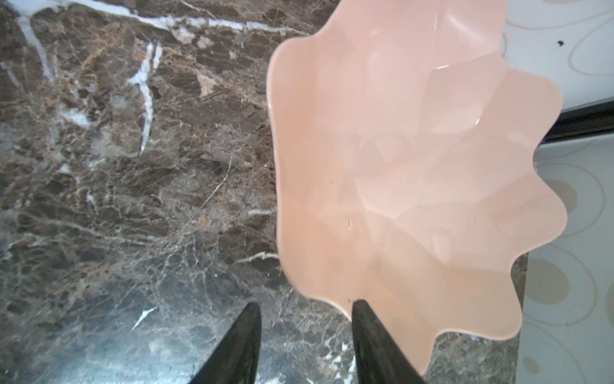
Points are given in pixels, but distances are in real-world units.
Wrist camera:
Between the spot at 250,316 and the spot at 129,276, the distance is 11.5cm.
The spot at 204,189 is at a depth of 15.8cm.
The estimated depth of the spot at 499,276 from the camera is 18.0cm.
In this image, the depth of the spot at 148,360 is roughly 14.6cm.
